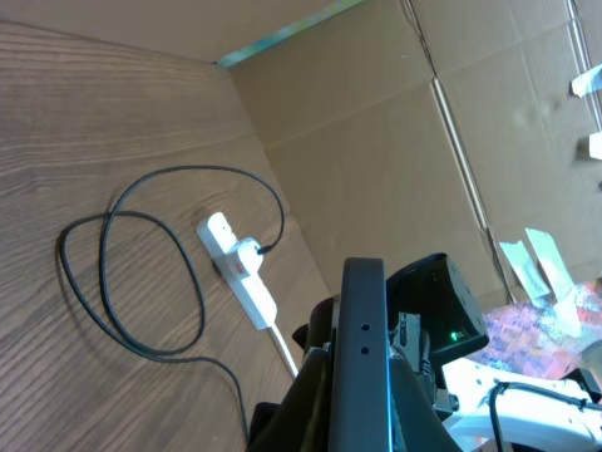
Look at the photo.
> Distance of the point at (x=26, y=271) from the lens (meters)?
0.375
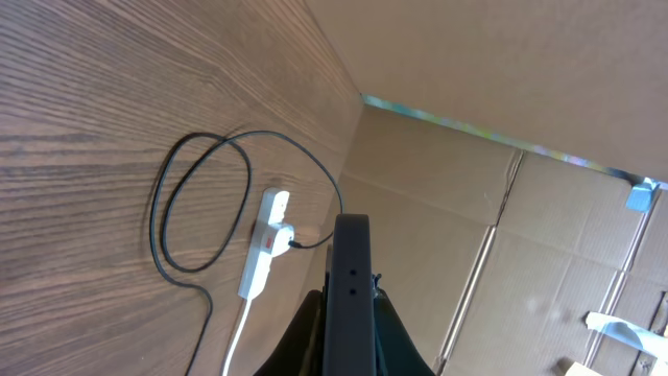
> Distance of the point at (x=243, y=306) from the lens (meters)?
0.642
